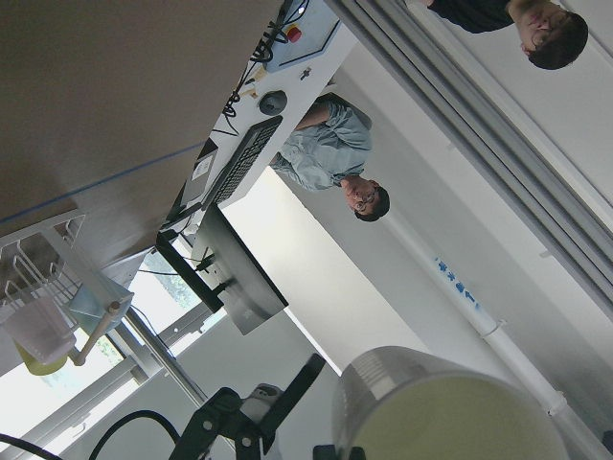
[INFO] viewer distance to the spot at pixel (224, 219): 109 centimeters
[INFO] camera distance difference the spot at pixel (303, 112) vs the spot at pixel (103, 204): 74 centimeters
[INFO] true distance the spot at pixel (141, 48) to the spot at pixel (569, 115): 225 centimeters
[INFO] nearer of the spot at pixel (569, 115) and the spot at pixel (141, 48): The spot at pixel (141, 48)
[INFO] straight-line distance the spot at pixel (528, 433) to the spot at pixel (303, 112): 140 centimeters
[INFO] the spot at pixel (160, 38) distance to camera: 51 centimeters
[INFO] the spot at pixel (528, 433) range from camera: 20 centimeters
